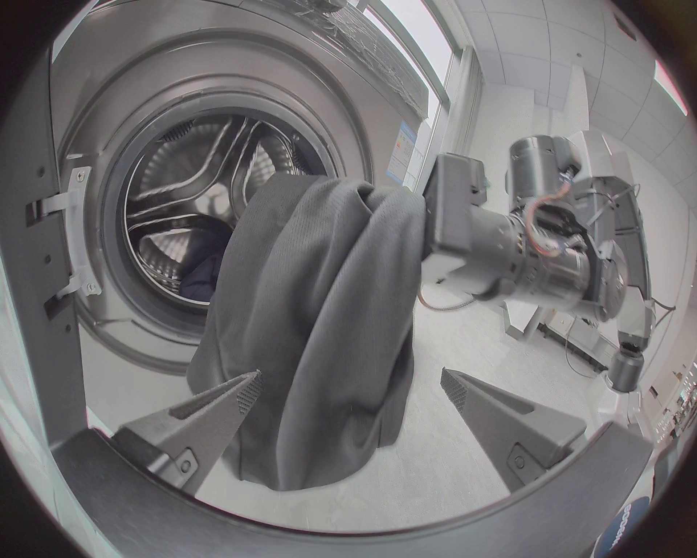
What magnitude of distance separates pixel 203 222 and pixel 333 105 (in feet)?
1.264

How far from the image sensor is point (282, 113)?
162 millimetres

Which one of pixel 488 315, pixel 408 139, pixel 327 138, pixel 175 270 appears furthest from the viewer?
pixel 488 315

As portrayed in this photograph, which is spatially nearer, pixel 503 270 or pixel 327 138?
pixel 503 270

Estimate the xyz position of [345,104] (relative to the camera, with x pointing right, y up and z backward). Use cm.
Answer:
(-0.5, 23.8, -20.0)

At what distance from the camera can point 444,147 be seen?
1.511m

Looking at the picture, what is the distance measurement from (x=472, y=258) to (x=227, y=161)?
19.79 inches

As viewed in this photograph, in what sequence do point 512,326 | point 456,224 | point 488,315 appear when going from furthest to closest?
1. point 488,315
2. point 512,326
3. point 456,224

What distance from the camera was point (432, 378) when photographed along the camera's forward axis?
69.2 cm

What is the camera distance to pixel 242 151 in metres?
0.361

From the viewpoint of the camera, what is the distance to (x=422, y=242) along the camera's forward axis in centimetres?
8.1

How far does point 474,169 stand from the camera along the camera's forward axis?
102 mm

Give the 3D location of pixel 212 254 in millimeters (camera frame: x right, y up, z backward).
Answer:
(-356, 61, -422)

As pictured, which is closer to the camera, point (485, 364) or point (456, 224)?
point (456, 224)

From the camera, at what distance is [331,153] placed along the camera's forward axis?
226mm

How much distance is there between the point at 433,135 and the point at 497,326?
2.002 m

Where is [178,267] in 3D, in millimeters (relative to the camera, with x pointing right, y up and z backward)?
(-438, 27, -381)

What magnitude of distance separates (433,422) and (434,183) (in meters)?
0.714

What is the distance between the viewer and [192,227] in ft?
1.180

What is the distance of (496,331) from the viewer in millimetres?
1339

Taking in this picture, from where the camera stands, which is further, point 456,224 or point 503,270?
point 503,270

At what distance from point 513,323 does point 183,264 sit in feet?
6.941

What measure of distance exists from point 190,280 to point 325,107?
1.305 feet
